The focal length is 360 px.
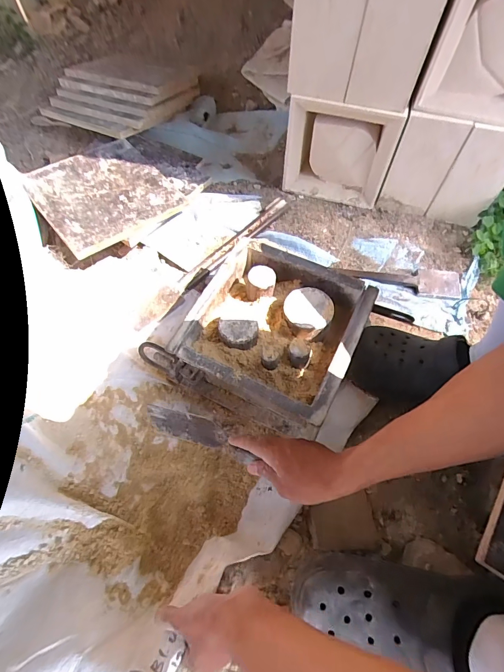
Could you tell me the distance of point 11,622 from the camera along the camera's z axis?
43.6 centimetres

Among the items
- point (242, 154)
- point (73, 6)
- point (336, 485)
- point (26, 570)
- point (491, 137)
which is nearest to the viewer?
point (336, 485)

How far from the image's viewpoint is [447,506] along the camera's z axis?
20.30 inches

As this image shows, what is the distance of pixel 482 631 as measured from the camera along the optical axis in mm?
313

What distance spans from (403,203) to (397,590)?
2.216 ft

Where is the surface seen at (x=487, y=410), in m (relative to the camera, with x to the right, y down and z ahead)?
(0.196, 0.062, 0.298)

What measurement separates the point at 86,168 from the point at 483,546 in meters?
0.868

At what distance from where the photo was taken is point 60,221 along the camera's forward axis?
0.646 metres

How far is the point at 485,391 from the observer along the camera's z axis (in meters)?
0.295

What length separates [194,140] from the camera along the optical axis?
0.805 m

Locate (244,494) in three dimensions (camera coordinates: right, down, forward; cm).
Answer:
(-1.2, 23.0, 52.1)

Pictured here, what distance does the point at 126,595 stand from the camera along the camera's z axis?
0.445m

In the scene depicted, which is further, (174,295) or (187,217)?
(187,217)

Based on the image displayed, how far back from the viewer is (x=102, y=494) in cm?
51.1

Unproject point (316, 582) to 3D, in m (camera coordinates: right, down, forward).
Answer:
(0.070, 0.264, 0.384)

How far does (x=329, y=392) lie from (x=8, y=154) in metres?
0.872

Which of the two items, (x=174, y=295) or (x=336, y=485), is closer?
(x=336, y=485)

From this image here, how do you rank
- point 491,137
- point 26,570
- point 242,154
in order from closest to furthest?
point 26,570 → point 491,137 → point 242,154

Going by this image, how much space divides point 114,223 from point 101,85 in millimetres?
368

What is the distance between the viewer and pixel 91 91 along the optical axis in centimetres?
78.2

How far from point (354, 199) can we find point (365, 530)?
61.8cm

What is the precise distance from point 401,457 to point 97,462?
426 mm

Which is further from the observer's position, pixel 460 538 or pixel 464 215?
pixel 464 215
